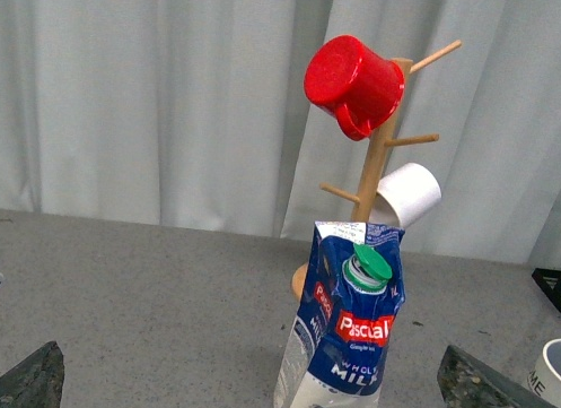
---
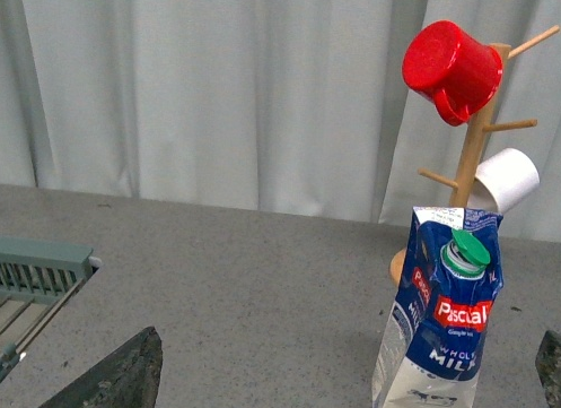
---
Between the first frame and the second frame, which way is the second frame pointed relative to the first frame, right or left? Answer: left
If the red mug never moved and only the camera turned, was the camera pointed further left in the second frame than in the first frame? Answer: yes
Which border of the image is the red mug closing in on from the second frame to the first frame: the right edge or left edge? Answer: left edge
